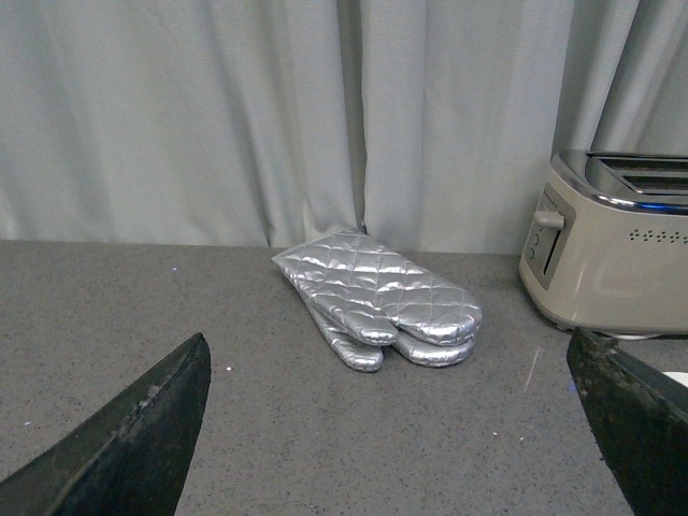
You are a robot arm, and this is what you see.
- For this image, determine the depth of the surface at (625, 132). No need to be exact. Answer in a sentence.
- The surface at (625, 132) sits about 0.58 m away.
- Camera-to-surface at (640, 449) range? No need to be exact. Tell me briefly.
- Approximately 0.08 m.
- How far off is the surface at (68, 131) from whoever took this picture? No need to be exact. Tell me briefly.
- Close to 0.60 m.
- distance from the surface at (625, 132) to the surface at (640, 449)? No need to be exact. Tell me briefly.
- Roughly 0.64 m.
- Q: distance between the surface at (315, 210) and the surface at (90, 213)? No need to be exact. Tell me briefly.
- Approximately 0.35 m.
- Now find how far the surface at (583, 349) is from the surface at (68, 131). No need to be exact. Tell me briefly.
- Somewhere around 0.70 m.
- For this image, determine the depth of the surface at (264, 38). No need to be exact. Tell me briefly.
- About 0.53 m.
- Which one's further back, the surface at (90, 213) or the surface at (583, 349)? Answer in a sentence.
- I'd go with the surface at (90, 213).
